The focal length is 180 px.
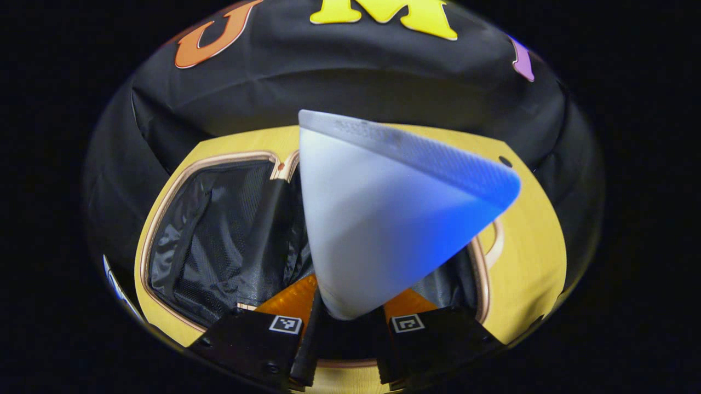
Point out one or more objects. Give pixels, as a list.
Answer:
- counter (525, 256)
- open suitcase (180, 241)
- white-and-blue tube (384, 219)

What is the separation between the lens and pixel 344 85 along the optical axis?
0.970 ft

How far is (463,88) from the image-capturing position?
10.46 inches

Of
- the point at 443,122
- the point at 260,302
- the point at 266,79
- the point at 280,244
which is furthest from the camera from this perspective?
the point at 443,122

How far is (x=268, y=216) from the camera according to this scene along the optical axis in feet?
0.51

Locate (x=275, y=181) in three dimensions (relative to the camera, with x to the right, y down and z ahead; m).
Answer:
(-0.086, -0.022, 0.186)

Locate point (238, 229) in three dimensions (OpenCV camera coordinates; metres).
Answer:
(-0.123, 0.038, 0.162)

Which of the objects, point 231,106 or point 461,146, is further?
point 461,146

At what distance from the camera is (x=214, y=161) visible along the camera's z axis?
21.6 cm

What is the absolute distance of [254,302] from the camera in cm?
10.1

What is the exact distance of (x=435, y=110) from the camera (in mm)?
341

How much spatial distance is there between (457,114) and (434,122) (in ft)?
0.25

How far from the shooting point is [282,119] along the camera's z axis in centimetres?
36.1

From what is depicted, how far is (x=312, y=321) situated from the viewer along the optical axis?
6.8 cm

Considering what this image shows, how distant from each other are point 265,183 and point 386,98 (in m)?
0.33

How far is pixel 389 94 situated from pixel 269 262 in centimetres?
40.6

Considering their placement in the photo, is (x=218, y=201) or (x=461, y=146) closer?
(x=218, y=201)

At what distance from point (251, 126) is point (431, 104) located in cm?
45.9
